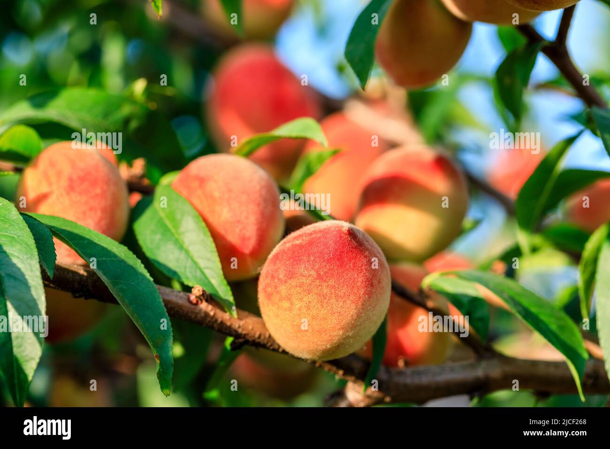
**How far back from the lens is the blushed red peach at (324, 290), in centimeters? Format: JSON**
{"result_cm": 53.6}

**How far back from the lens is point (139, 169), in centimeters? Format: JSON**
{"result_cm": 68.4}

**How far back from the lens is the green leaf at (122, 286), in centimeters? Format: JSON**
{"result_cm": 52.7}

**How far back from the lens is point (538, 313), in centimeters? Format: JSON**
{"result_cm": 61.4}

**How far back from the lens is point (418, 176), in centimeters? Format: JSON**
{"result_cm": 72.6}

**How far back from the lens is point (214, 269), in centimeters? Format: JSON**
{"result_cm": 57.3}

